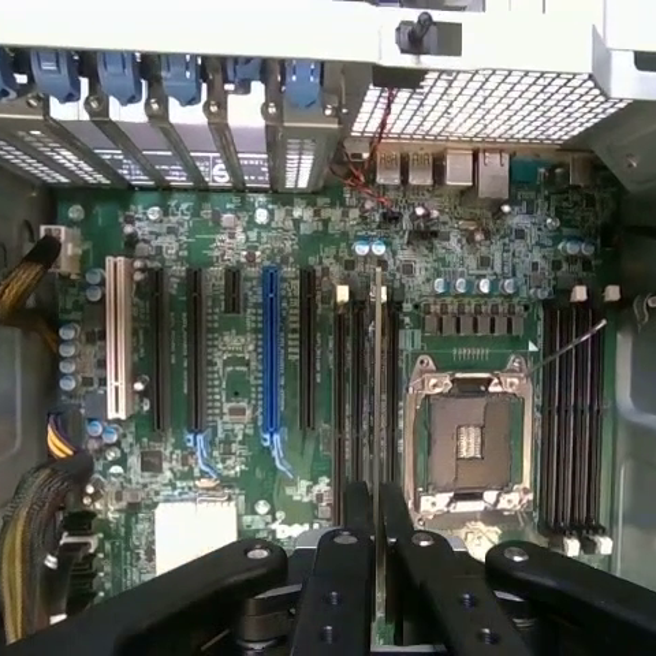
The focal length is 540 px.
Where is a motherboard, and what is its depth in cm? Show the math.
Position in the image: (267, 351)
Edges: (59, 394), (612, 354)
Apparent span = √((612 − 59)² + (394 − 354)²) = 554 px
Actual span ≈ 32.2 cm
Distance = focal length × actual span ÷ apparent span = 540 × 32.2 ÷ 554 = 31.4 cm
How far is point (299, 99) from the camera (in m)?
0.185
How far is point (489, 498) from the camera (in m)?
0.317
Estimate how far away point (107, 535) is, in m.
0.300
